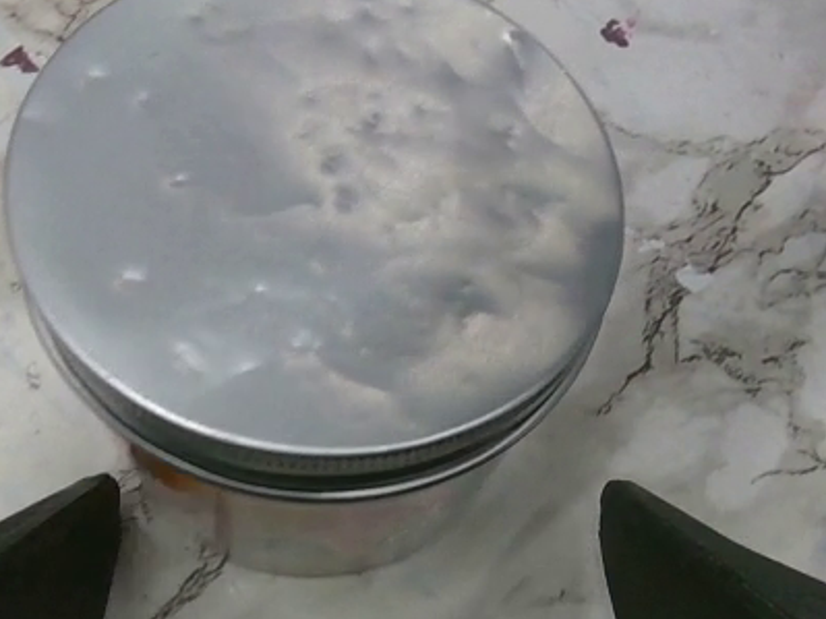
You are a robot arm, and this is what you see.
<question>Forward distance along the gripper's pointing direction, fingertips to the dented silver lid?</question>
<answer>0.6 cm.</answer>
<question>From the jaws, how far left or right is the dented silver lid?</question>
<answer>Left 0.3 cm.</answer>
